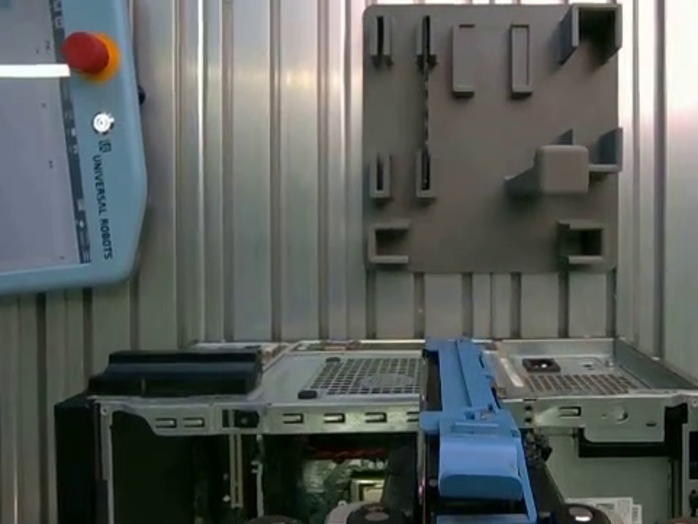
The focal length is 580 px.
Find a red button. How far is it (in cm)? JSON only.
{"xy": [87, 55], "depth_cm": 41.2}
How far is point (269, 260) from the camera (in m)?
0.47
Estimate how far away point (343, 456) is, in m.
0.46
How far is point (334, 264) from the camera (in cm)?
47.2
